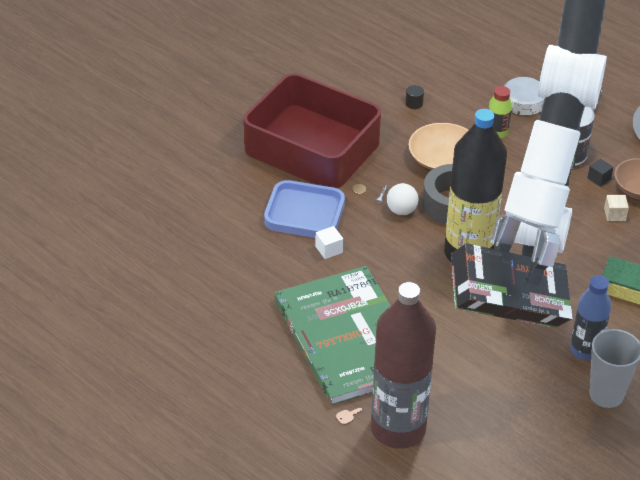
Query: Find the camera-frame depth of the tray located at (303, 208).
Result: ~9.1ft
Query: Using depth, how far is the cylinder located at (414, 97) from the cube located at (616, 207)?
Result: ~1.5ft
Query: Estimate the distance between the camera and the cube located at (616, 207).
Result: ~9.0ft
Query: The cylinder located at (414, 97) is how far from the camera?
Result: ~9.7ft
